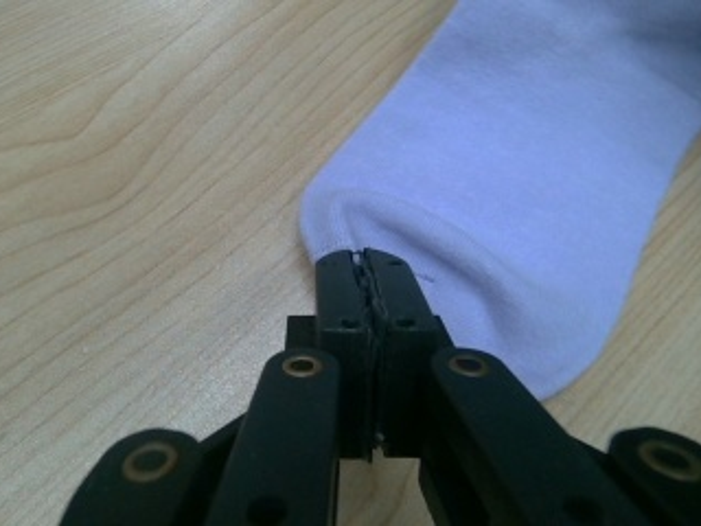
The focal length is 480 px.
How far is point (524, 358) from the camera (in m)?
0.094
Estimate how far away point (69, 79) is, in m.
0.144
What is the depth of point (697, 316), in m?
0.120
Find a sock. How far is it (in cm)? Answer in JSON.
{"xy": [498, 178], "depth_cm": 11.9}
